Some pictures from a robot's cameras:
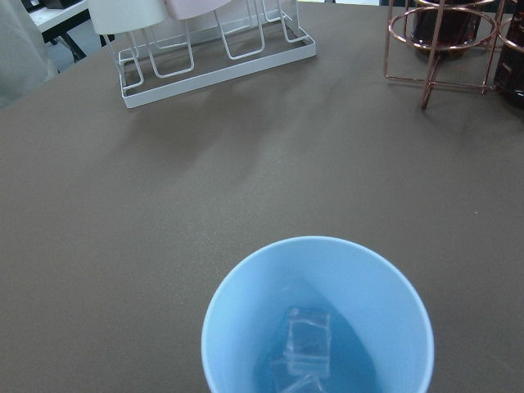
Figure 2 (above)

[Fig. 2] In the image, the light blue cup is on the right.
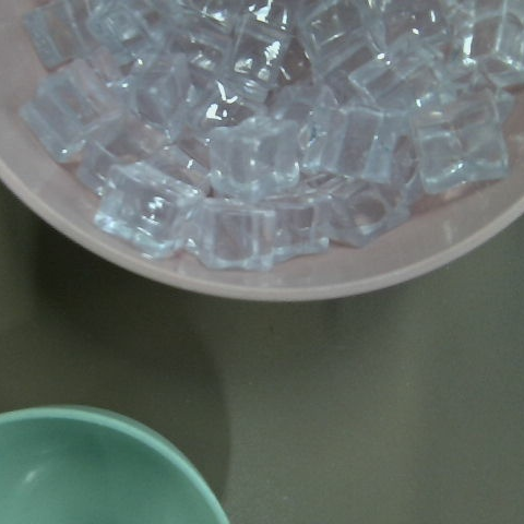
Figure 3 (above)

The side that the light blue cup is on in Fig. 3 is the left.
